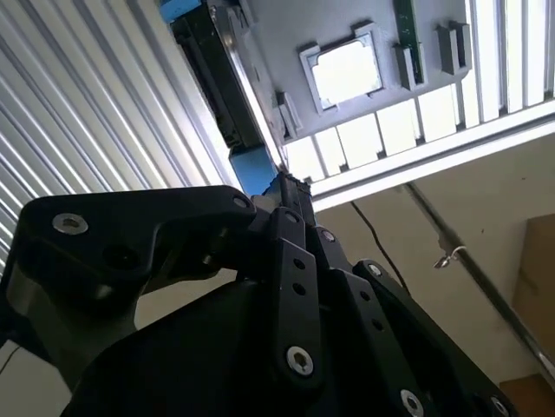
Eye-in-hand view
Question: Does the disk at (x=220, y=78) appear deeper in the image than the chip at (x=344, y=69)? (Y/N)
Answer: N.

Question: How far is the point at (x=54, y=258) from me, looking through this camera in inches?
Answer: 2.5 in.

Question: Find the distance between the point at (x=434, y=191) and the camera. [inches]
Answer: 50.1 in.

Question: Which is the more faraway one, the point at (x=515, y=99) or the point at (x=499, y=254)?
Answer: The point at (x=499, y=254).

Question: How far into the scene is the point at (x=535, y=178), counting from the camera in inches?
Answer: 49.5 in.

